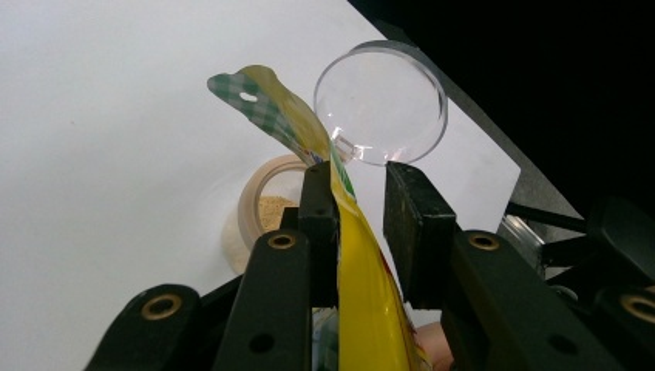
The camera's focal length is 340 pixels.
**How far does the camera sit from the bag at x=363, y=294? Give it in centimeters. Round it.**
8 cm.

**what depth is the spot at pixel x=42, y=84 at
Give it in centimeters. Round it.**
26 cm.

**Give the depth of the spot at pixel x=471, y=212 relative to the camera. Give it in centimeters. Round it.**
40 cm.

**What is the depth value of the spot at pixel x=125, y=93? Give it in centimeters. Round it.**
29 cm.

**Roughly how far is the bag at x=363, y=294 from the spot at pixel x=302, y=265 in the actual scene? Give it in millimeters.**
22 mm.

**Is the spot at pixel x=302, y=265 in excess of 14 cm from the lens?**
No.

